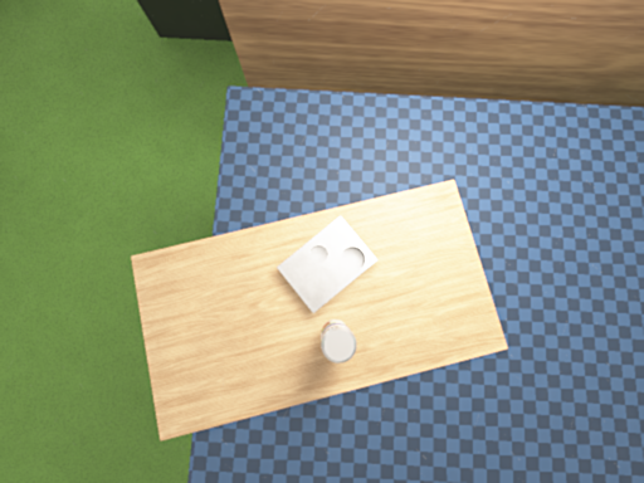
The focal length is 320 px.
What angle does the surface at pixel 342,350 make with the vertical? 90 degrees.
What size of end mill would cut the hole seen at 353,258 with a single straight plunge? 4.7 cm.
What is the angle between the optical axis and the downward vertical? 9 degrees.
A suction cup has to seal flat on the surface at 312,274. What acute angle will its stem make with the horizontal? 90 degrees.
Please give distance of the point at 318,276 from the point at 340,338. 15.2 cm.
